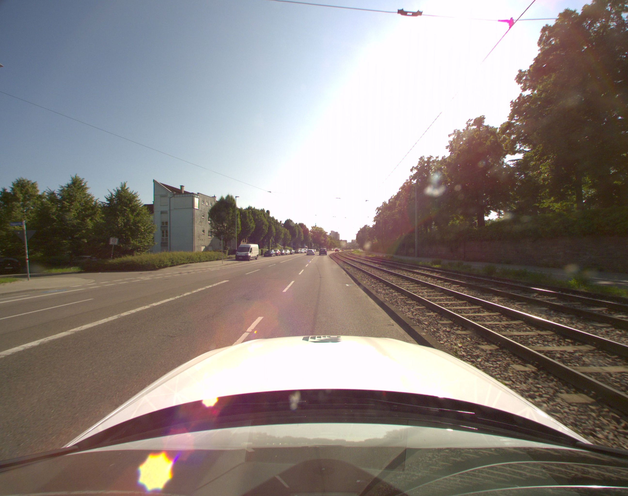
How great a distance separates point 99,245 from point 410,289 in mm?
34690

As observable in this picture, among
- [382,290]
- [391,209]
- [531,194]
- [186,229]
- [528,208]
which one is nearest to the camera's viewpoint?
[382,290]

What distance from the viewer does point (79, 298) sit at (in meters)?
8.41

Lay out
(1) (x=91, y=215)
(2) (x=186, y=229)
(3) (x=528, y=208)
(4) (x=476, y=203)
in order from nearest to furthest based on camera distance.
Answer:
(4) (x=476, y=203), (1) (x=91, y=215), (2) (x=186, y=229), (3) (x=528, y=208)

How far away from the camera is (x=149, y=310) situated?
6111 mm

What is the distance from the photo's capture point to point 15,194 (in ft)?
94.9

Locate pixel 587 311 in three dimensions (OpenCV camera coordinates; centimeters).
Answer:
(603, 143, 527)

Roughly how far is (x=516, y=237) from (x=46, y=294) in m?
25.8

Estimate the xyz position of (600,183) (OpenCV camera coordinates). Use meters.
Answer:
(17.94, -3.98, 14.96)

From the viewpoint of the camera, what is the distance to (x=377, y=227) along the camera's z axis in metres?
73.6

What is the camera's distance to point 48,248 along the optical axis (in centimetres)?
2606

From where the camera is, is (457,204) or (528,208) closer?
(457,204)

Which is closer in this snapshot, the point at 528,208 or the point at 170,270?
the point at 170,270

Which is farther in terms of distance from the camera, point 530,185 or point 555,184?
point 530,185

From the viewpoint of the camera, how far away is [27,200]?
29.9 meters

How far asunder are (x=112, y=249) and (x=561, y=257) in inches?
1388

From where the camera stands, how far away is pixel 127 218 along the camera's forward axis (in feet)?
78.4

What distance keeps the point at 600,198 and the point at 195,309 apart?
23.1 metres

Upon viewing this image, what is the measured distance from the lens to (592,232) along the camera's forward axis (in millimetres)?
11807

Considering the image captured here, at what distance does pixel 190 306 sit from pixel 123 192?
26158 millimetres

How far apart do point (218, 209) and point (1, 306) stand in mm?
32052

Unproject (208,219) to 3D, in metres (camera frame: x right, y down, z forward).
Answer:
(-20.27, -4.98, 43.11)

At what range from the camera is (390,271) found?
54.4 ft
